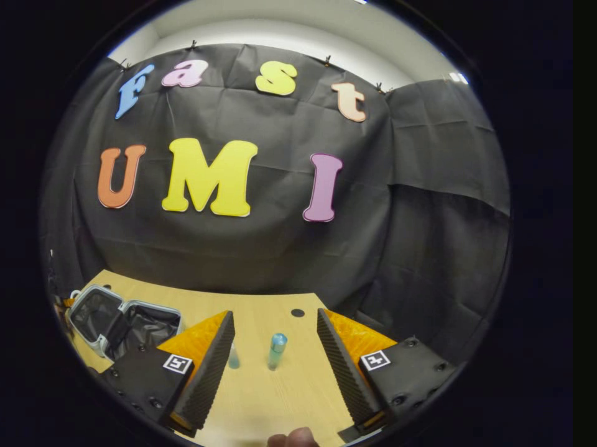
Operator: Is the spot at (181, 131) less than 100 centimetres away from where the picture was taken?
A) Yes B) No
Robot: A
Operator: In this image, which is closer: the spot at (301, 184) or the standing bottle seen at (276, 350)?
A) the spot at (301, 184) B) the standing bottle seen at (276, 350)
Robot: B
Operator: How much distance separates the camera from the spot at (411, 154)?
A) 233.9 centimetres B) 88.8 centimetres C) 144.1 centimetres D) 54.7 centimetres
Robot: B
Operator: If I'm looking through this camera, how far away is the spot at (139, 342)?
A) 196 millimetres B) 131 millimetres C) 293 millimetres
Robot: C
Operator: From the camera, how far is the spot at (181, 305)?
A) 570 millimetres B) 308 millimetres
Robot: A
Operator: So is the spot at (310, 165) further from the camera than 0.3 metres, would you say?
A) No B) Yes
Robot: B
